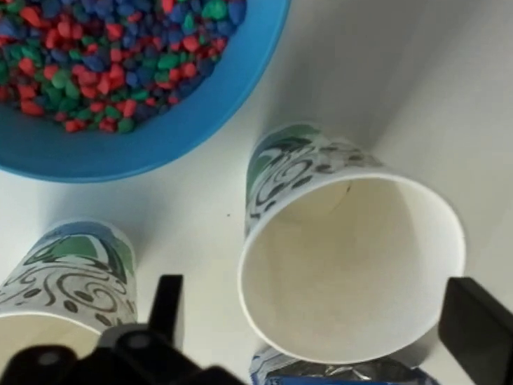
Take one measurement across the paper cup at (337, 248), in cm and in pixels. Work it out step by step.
Real size ≈ 8.5 cm
Edges: (280, 351), (384, 166)
Apparent size = √((384 − 280)² + (351 − 166)²) = 212 px
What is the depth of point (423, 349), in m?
0.37
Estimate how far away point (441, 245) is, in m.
0.21
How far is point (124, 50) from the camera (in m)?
0.23
